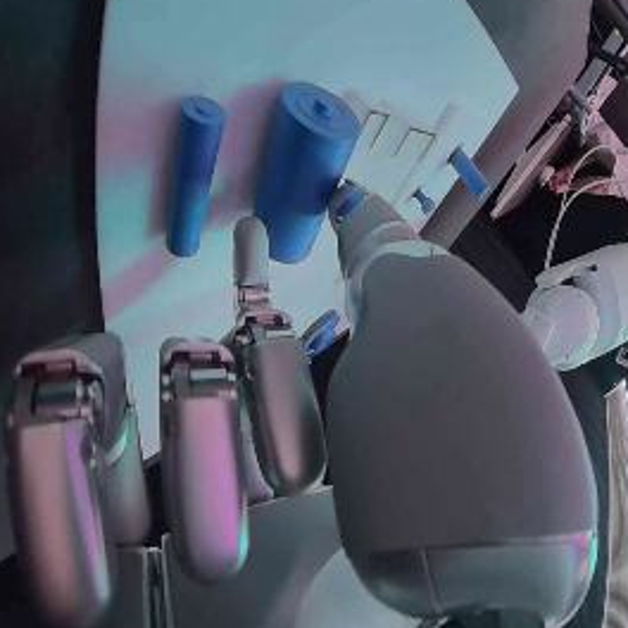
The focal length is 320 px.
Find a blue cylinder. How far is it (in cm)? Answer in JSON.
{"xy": [315, 134], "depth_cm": 10.6}
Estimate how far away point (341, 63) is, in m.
0.126
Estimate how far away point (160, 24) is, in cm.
6.9
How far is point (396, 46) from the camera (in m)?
0.139
